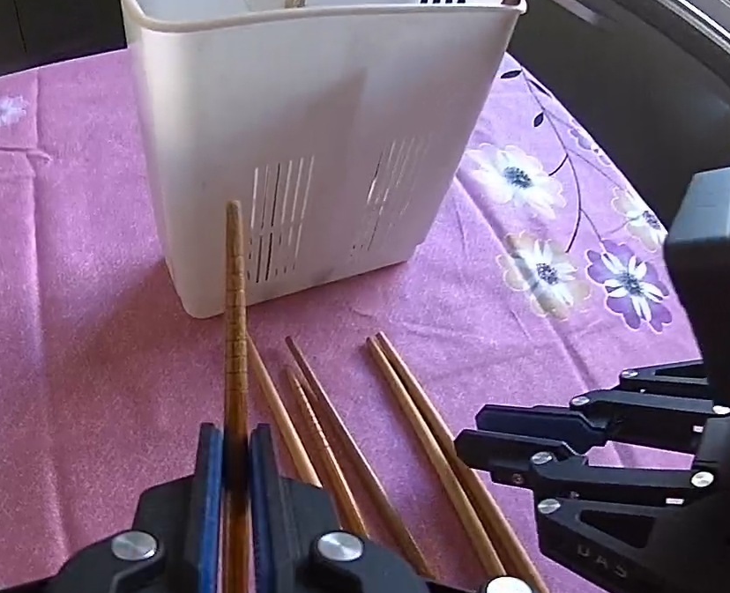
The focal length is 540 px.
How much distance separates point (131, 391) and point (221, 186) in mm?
105

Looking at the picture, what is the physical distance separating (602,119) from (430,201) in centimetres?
60.0

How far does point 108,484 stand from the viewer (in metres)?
0.196

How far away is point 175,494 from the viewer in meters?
0.091

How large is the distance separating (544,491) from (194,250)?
0.522ft

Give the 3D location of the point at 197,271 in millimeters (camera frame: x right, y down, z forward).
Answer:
(-69, -11, 218)

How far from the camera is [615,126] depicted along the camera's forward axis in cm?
70.3

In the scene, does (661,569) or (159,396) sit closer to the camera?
(661,569)

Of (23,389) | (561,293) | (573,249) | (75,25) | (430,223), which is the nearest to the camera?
(23,389)

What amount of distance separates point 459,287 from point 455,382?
5.9cm

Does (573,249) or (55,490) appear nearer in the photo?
(55,490)

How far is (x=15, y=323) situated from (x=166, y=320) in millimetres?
78

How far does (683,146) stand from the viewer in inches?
24.96

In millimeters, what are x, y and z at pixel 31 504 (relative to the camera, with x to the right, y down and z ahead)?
(-133, 88, 180)

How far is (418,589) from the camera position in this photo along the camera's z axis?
0.234 feet

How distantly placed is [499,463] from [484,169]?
225 mm

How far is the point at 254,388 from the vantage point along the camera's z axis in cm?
23.6

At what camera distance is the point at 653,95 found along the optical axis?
24.85 inches

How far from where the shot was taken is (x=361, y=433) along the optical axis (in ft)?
0.779

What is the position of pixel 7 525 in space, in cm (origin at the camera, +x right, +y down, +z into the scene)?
(-14.2, 9.7, 17.3)

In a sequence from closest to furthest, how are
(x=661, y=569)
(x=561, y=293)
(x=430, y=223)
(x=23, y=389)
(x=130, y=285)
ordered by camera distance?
(x=661, y=569) → (x=23, y=389) → (x=130, y=285) → (x=430, y=223) → (x=561, y=293)

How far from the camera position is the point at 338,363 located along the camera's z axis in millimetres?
255

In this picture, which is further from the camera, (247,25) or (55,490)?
(55,490)
